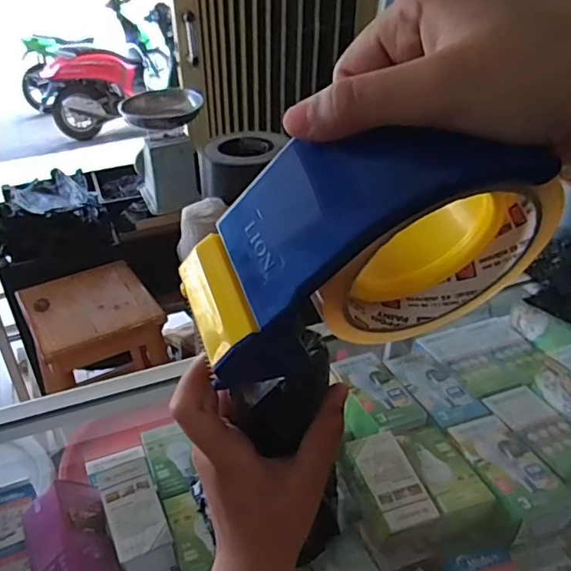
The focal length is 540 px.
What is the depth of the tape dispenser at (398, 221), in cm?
22.8
